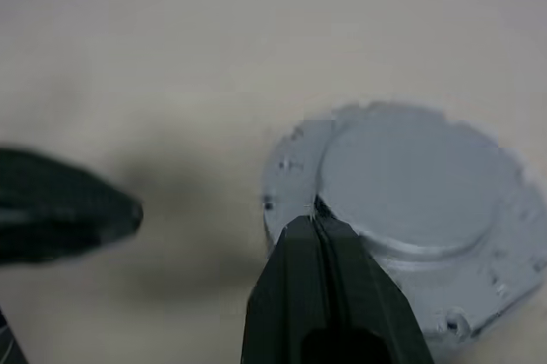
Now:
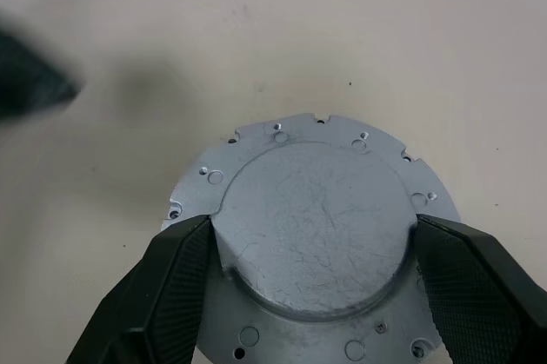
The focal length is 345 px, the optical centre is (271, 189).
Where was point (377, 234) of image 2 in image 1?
[474, 189]
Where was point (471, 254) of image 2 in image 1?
on the gripper
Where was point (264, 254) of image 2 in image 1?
[393, 230]
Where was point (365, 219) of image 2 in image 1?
[457, 181]
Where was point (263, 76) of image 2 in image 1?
[281, 124]
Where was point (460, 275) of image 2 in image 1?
on the gripper
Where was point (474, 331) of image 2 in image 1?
on the gripper
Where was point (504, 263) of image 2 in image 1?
on the gripper
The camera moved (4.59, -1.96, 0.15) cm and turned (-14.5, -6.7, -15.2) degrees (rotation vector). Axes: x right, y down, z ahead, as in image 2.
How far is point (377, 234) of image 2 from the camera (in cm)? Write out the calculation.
In image 1: (474, 189)
Lens distortion: small
Corrected for the turn = (474, 189) rotated by (14.5, 6.7, 15.2) degrees = (539, 162)
Disparity in x = 539 − 377 = 162 px
Pixels from centre = 539 − 271 = 268 px
Depth = (focal length × move right − pixels from centre × move ahead) / disparity = (345 × 4.59 − 268 × 0.15) / 162 = (1583.55 − 40.2) / 162 = 1543.35 / 162 = 9.5 cm
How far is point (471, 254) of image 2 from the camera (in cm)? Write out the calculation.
In image 1: it moves with the camera, so can't triangulate
Depth ≈ 7.0 cm
